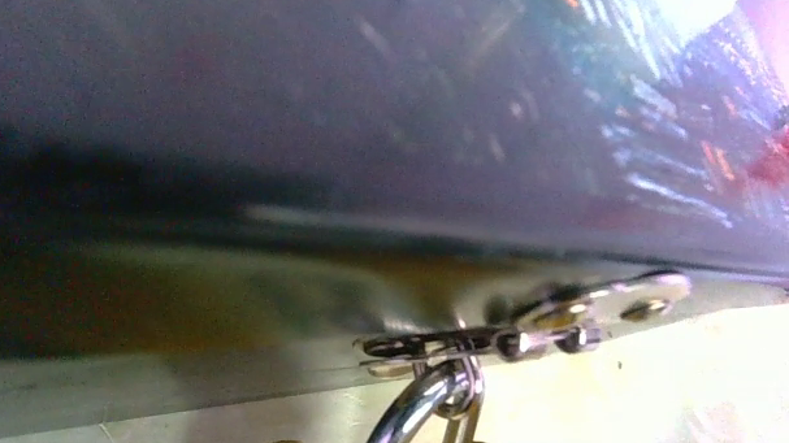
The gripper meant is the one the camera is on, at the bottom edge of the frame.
Taken left-right from the claw, the metal hasp at (x=446, y=390) is located 0.8 centimetres right.
The metal hasp at (x=446, y=390) has a depth from the camera of 5.9 centimetres.
